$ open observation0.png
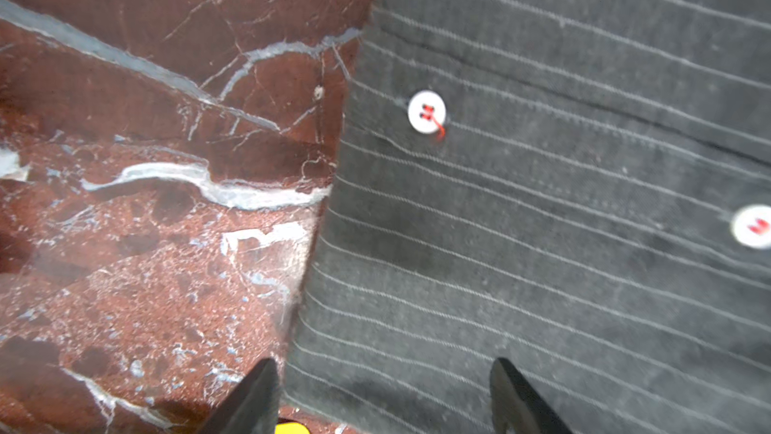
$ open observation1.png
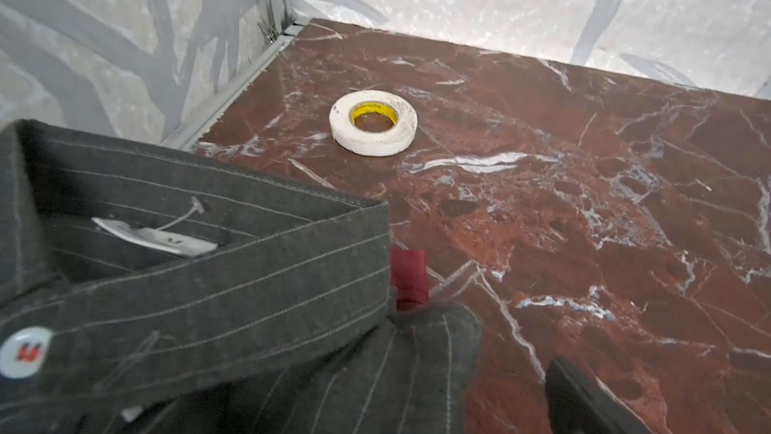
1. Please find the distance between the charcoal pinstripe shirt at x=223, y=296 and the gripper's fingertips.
50 mm
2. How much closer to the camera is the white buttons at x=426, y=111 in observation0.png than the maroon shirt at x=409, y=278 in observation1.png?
33 mm
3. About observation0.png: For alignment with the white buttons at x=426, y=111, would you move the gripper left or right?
right
